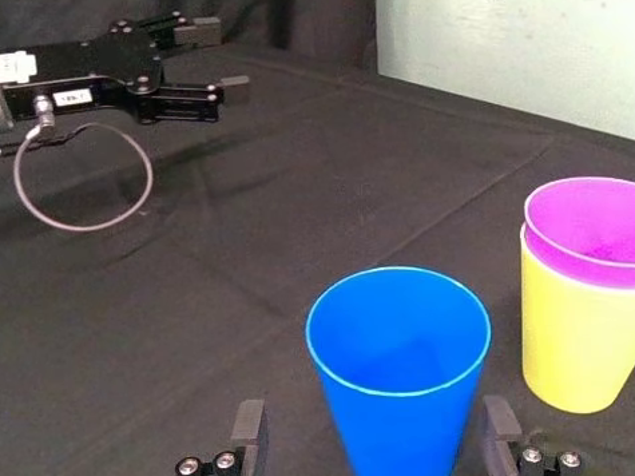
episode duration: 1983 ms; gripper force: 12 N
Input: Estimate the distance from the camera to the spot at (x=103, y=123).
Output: ~608 mm
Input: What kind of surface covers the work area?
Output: Black cloth
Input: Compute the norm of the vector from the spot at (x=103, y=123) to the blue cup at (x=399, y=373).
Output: ~503 mm
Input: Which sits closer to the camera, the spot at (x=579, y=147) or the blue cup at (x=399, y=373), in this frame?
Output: the blue cup at (x=399, y=373)
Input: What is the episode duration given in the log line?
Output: The episode duration is 1983 ms.
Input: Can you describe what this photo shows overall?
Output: Plastic cups stand on a dark cloth, with one on its own between the gripper's fingers and two others nested together at the right. Another black robotic gripper with a looped cable reaches in from the upper left. A pale panel is visible in the upper right.
